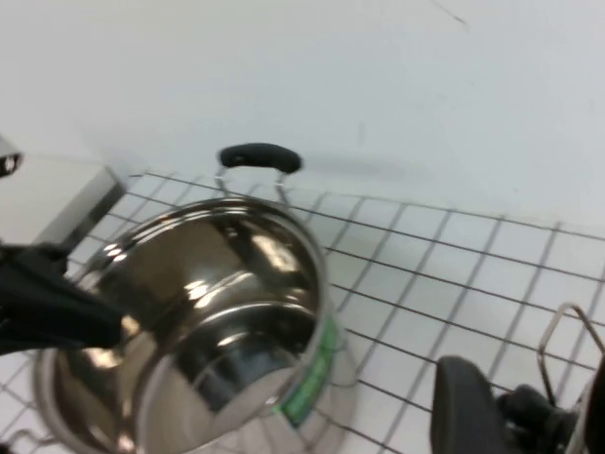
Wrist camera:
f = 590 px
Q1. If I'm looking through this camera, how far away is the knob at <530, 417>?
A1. It's 41.8 centimeters away.

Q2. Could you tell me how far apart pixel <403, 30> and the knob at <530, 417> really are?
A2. Approximately 29.5 centimeters.

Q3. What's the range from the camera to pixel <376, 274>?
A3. Roughly 57.5 centimeters from the viewpoint.

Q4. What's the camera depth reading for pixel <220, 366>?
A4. 51.8 centimeters, roughly.

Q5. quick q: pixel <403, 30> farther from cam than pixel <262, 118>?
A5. No.

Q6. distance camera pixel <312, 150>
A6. Looks like 61.5 centimeters.

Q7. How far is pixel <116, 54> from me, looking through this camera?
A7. It's roughly 63.3 centimeters from the lens.

